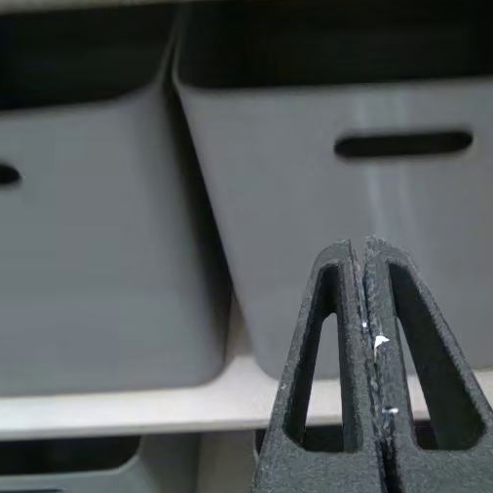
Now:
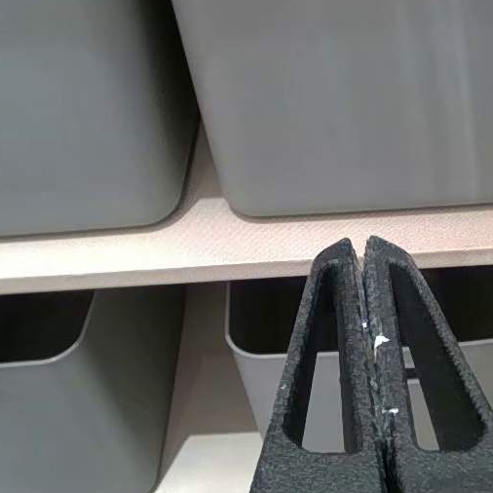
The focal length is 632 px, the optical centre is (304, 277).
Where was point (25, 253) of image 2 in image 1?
[104, 404]
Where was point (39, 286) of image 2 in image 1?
[115, 429]
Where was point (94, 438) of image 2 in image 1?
out of view
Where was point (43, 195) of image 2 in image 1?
[121, 367]
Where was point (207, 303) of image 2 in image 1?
hidden
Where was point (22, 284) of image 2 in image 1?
[103, 428]
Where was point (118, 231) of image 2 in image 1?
[173, 385]
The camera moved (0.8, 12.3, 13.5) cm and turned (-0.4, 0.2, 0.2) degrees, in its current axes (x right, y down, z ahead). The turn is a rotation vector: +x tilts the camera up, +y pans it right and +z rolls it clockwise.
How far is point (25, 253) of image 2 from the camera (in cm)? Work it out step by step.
Match in image 1: (104, 404)
Lens distortion: small
Without the rotation = (104, 404) rotated by (0.4, -0.2, -0.2) degrees = (102, 400)
Parallax in y = 400 - 253 = 147 px
Pixels from centre = 400 - 277 = 123 px
Depth = (focal length · move down - pixels from centre · move ahead) / parallax = (632 · 12.3 - 123 · 13.5) / 147 = (7773.6 - 1660.5) / 147 = 6113.1 / 147 = 41.6 cm
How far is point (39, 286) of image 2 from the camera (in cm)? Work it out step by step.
Match in image 1: (115, 429)
Lens distortion: small
Without the rotation = (115, 429) rotated by (0.4, -0.2, -0.2) degrees = (113, 425)
Parallax in y = 425 - 286 = 139 px
Pixels from centre = 425 - 277 = 148 px
Depth = (focal length · move down - pixels from centre · move ahead) / parallax = (632 · 12.3 - 148 · 13.5) / 139 = (7773.6 - 1998) / 139 = 5775.6 / 139 = 41.6 cm
